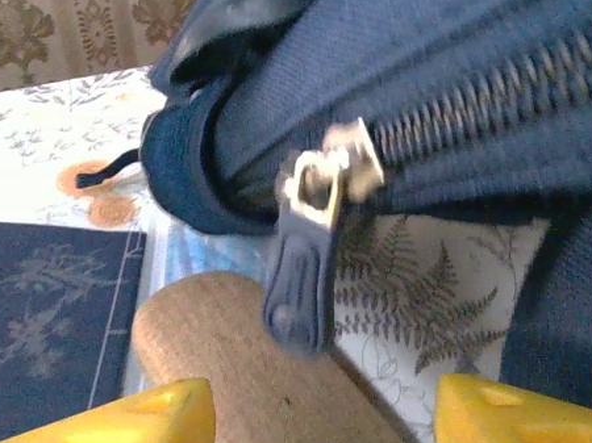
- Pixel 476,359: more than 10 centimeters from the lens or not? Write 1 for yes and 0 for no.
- 1
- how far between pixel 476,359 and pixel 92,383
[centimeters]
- 17.7 centimeters
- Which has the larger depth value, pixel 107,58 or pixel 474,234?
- pixel 107,58
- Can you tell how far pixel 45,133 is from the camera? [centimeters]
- 37.6 centimeters
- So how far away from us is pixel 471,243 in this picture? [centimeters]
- 31.1 centimeters
